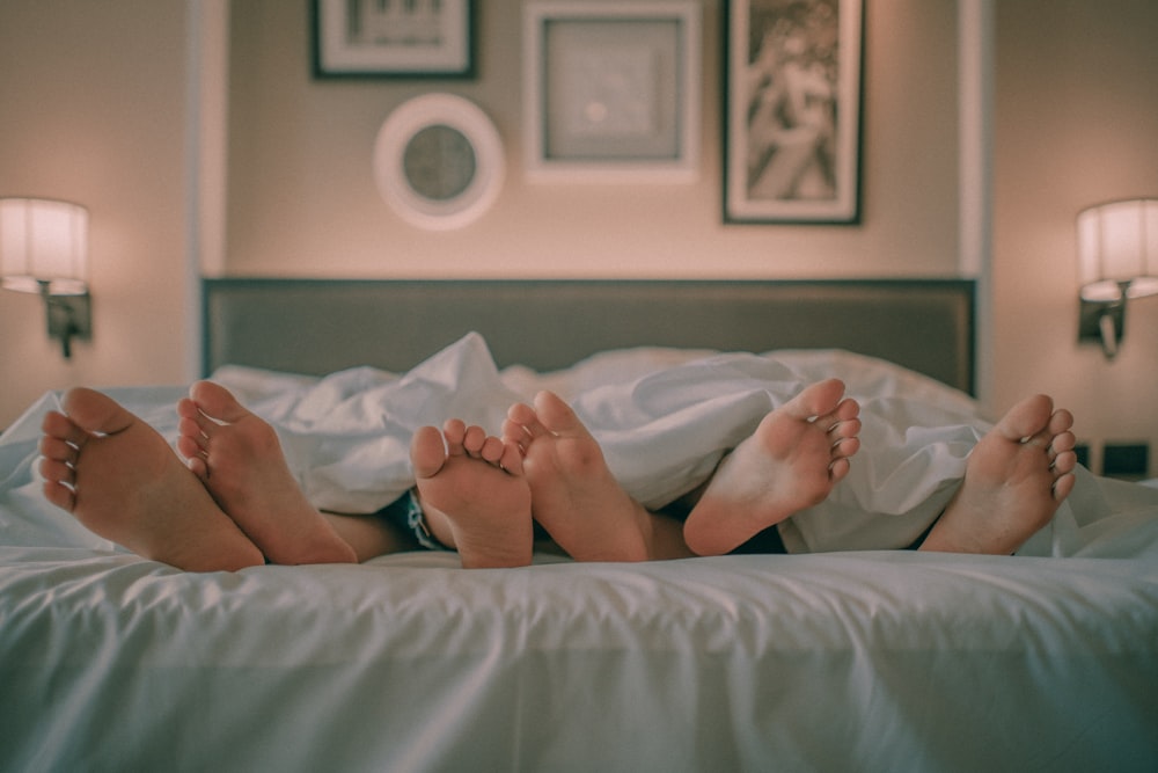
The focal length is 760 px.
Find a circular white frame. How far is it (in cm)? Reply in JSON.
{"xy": [397, 150], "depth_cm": 190.7}
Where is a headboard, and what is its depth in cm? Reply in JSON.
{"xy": [585, 319], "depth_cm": 176.9}
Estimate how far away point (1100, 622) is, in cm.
71.0
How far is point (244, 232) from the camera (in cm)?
191.7
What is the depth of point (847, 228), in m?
1.932
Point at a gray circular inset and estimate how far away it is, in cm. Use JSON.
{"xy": [439, 162], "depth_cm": 191.0}
